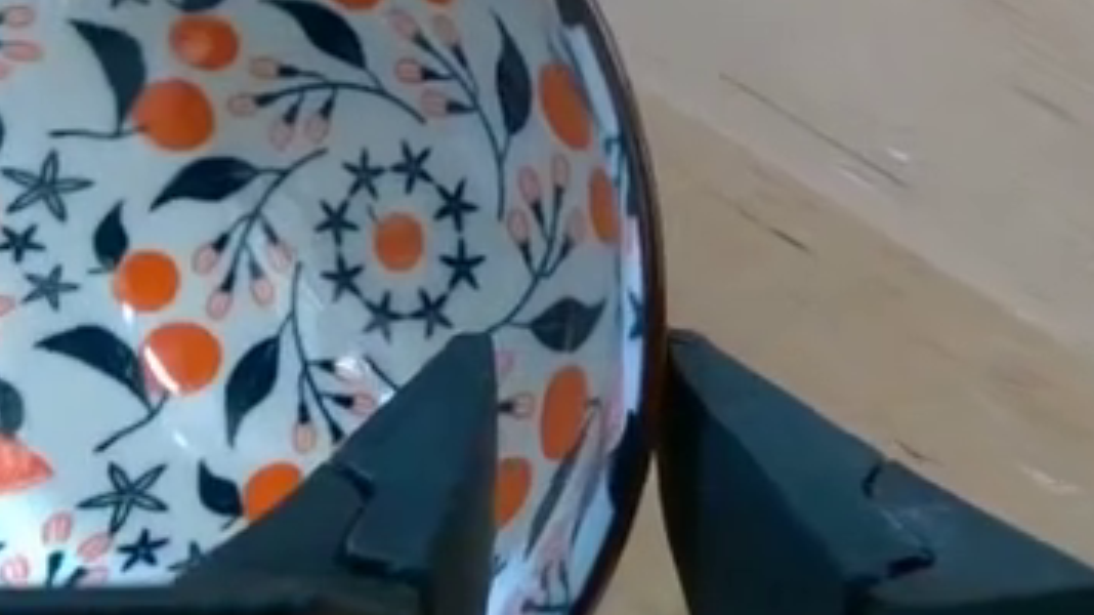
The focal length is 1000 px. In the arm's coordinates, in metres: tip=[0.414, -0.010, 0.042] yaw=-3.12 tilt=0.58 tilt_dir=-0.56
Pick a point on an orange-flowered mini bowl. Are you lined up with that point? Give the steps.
Orange-flowered mini bowl: pixel (256, 173)
Spot straight below the gripper: (707, 313)
Offset right in the picture: about -0.063 m
Offset up in the picture: about 0.020 m
Picture right, in the arm's axes = (cos(yaw), sin(yaw)) = (cos(-3.12), sin(-3.12)) = (-1.000, -0.022)
Picture up, in the arm's axes = (-sin(yaw), cos(yaw)) = (0.022, -1.000)
Move = offset right * picture right + offset up * picture up = -0.063 * (-1.000, -0.022) + 0.020 * (0.022, -1.000) = (0.063, -0.019) m
Goal = tip + move = (0.414, -0.010) + (0.063, -0.019) = (0.477, -0.029) m
Length of the move = sqrt(0.063^2 + (-0.019)^2) = 0.066 m
Lined up (within 0.02 m)? 0.066 >= 0.02, so no
